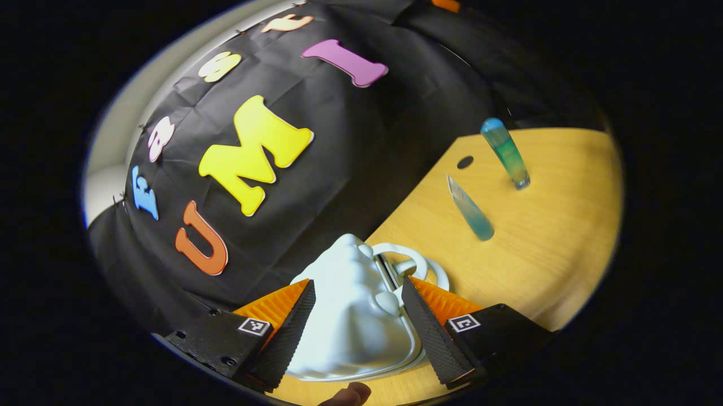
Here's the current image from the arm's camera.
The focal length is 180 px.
> Check whether the distance from the camera to pixel x=244, y=298 exceeds 20 centimetres. Return a boolean.
true
> From where this photo was taken, how far away is pixel x=221, y=268? A rough figure will do.
50 centimetres
> Pixel x=386, y=112 and pixel x=244, y=298: distance? A rough figure will do.
92 centimetres
> Can you estimate how far pixel x=221, y=268 is from pixel x=435, y=145? A rough figure will do.
91 centimetres
> Depth estimate for pixel x=224, y=286, please. A rough figure will do.
51 centimetres
> Would you say pixel x=435, y=145 lies more than 90 centimetres from where the camera is? Return a boolean.
false
